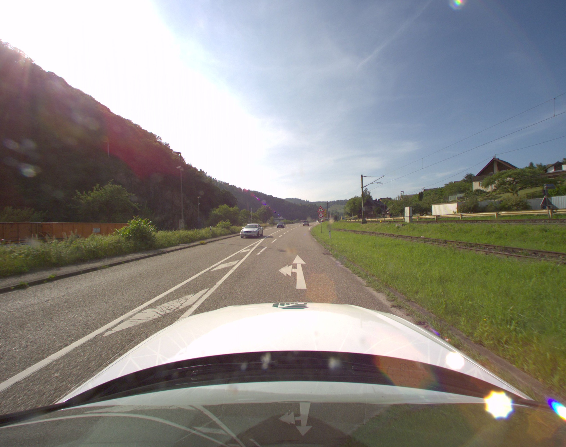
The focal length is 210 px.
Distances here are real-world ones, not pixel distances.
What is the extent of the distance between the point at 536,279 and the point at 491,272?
2.33ft

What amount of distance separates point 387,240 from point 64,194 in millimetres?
102432

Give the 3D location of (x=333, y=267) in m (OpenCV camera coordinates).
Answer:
(1.50, 1.42, 6.76)

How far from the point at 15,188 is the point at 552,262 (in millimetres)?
108158

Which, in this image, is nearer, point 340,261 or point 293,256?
point 340,261

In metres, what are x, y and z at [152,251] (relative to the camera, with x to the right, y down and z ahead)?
(-6.44, 1.38, 10.18)

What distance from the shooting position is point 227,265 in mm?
7122

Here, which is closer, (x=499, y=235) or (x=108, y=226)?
(x=499, y=235)

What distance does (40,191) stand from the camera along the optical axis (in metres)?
61.8

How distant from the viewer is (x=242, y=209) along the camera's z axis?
77.3 metres

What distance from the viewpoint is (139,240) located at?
1127 centimetres

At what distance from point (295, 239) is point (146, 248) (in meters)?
10.5

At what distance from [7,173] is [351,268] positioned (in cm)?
10097

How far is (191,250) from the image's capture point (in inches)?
435

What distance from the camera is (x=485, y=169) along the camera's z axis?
210ft

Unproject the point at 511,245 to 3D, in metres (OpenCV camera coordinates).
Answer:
(8.50, 0.87, 8.01)

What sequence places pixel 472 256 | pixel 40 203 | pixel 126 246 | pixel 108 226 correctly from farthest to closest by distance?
pixel 40 203
pixel 108 226
pixel 126 246
pixel 472 256

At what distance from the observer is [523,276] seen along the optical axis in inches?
163

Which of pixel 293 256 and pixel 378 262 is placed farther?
pixel 293 256

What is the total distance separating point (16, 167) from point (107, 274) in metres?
103

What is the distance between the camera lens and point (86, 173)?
260 feet

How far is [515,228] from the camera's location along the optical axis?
10684mm

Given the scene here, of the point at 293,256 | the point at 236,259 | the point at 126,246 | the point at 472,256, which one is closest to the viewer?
the point at 472,256
